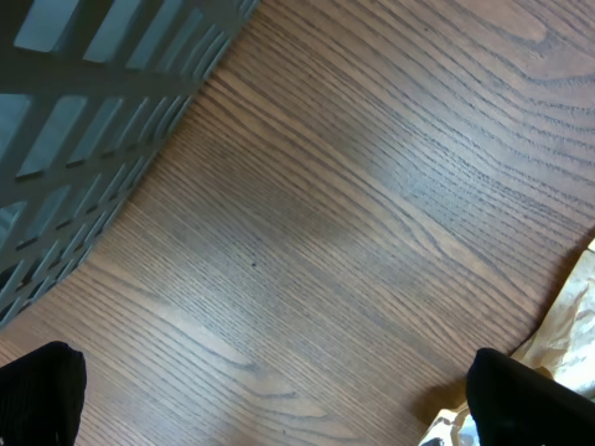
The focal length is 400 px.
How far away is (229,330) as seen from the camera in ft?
0.98

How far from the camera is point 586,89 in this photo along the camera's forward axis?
9.46 inches

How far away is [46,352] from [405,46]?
0.783ft

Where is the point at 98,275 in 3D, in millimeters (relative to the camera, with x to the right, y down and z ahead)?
(-152, 40, 298)

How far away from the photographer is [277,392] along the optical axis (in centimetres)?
30.7

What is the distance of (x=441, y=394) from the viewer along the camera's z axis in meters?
0.29

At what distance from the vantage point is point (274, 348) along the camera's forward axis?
0.30 m

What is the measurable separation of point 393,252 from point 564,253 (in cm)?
10.6

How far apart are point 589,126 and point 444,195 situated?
0.290ft

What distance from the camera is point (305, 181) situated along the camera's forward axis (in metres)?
0.27

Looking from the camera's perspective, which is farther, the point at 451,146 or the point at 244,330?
the point at 244,330

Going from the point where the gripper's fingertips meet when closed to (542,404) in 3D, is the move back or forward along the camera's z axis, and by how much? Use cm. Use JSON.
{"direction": "back", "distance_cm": 2.1}

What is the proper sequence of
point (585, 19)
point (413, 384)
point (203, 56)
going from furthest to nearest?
point (413, 384), point (585, 19), point (203, 56)

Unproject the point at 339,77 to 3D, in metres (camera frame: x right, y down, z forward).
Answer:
(0.025, -0.089, 0.249)

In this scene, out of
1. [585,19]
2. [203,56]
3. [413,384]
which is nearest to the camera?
[203,56]

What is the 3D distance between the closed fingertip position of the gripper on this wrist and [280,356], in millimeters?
215

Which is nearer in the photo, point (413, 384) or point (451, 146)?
point (451, 146)

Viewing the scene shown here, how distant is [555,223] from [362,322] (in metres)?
0.14

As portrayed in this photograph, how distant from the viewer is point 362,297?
28.3 centimetres

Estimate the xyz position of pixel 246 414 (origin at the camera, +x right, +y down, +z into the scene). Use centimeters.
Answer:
(-4.1, 15.2, 31.5)

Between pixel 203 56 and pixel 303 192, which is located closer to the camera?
pixel 203 56

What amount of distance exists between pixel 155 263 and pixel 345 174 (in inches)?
5.95

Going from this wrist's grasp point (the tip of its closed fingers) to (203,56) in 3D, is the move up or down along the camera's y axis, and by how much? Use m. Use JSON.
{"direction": "up", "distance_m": 0.117}

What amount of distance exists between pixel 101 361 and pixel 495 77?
347 millimetres

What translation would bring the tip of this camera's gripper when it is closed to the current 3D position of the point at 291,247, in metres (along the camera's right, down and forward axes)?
(0.003, -0.017, 0.184)

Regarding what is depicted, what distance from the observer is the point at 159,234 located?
28.5 centimetres

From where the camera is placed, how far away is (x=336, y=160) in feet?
0.86
